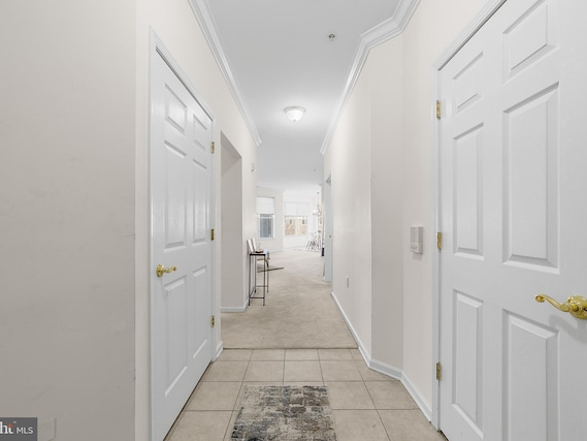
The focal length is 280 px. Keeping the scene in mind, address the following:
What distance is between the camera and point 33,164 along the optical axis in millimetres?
989

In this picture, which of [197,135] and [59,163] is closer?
[59,163]

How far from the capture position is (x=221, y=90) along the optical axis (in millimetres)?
2851

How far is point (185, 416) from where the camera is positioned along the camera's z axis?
180 cm

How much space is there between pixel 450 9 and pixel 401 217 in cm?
131

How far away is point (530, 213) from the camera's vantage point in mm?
1053

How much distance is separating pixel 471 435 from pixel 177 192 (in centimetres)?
206

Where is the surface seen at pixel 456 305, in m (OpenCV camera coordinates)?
(0.89, 0.46, 1.52)

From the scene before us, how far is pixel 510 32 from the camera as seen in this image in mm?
1155

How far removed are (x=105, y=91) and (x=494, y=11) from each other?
170 cm

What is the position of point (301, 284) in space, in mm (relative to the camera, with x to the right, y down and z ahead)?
(178, 1352, 5963)

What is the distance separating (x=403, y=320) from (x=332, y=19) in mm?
2439

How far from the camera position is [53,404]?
3.38 feet

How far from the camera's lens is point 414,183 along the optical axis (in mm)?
2003

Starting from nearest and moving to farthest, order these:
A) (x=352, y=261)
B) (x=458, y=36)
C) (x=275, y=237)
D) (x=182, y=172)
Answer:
(x=458, y=36), (x=182, y=172), (x=352, y=261), (x=275, y=237)

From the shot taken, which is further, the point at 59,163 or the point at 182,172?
the point at 182,172

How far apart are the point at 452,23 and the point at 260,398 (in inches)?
104

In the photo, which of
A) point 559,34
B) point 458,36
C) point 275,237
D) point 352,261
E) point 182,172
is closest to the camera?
point 559,34

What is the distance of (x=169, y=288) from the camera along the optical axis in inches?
66.0

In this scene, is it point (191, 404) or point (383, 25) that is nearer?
point (191, 404)

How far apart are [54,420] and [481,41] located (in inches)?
93.0

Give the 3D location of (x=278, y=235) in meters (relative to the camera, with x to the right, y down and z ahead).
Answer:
(-0.69, 0.70, 12.71)

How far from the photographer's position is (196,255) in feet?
6.95
